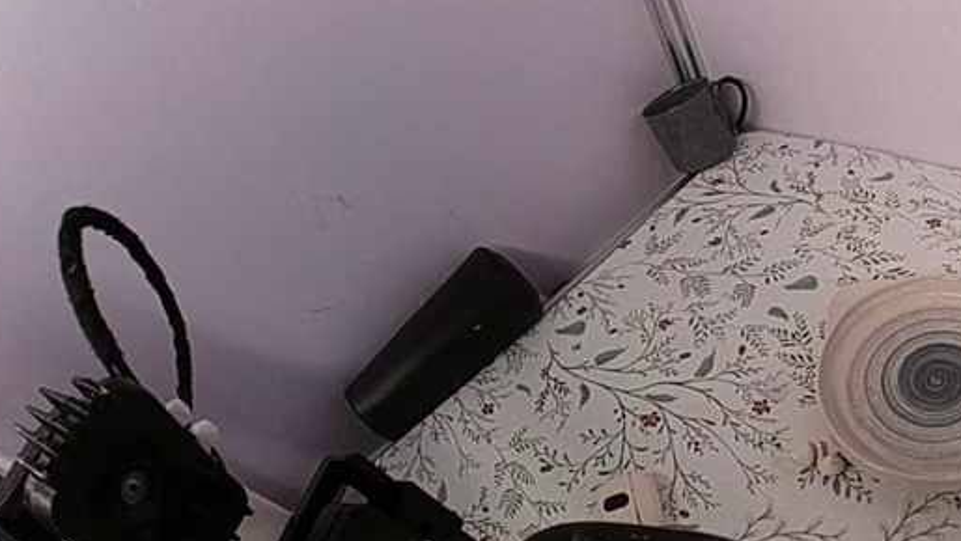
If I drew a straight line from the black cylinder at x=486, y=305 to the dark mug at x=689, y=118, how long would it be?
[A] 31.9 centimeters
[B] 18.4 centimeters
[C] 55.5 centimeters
[A] 31.9 centimeters

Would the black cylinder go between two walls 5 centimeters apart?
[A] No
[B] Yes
[A] No

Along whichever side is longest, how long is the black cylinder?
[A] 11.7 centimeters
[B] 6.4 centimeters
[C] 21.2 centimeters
[C] 21.2 centimeters

